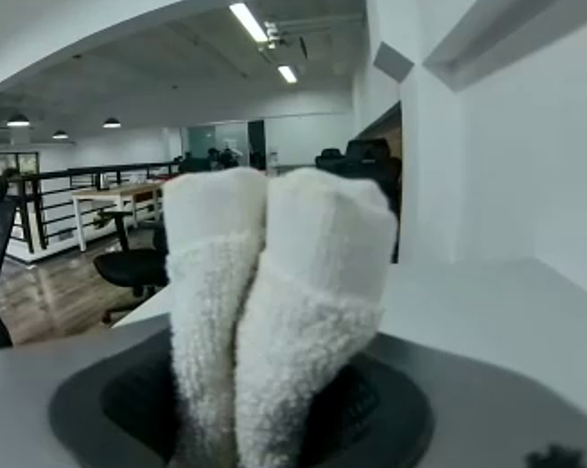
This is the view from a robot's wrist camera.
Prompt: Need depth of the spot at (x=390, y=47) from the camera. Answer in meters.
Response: 1.145 meters

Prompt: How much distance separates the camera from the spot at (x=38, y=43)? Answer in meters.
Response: 1.482 meters

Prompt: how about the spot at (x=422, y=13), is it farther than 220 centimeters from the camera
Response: Nope

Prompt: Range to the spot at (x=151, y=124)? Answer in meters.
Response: 4.659 meters

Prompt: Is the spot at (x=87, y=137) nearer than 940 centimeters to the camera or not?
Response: Yep

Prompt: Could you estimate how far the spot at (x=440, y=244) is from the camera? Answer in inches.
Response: 52.7 inches

